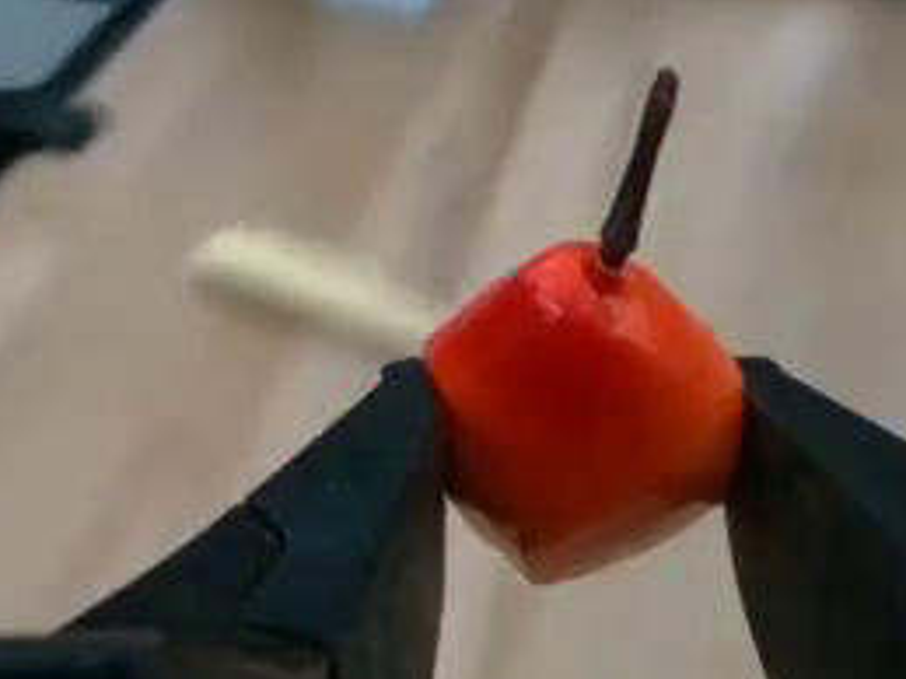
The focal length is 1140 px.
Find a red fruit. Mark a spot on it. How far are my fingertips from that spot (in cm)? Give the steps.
Where the fingertips would meet: pixel (576, 406), depth ≈ 10.9 cm
Red fruit: pixel (582, 369), depth ≈ 8.9 cm
Ahead = object depth − fingertip depth = 8.9 − 10.9 = -2.0 cm
Right of the fingertips ≈ -0.1 cm
Down from the fingertips ≈ -0.6 cm
Total distance = √(ahead² + right² + down²) = √((-2.0)² + (-0.1)² + (-0.6)²) = 2.1 cm
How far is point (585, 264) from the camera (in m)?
0.093
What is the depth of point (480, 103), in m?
0.477
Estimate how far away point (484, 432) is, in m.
0.093
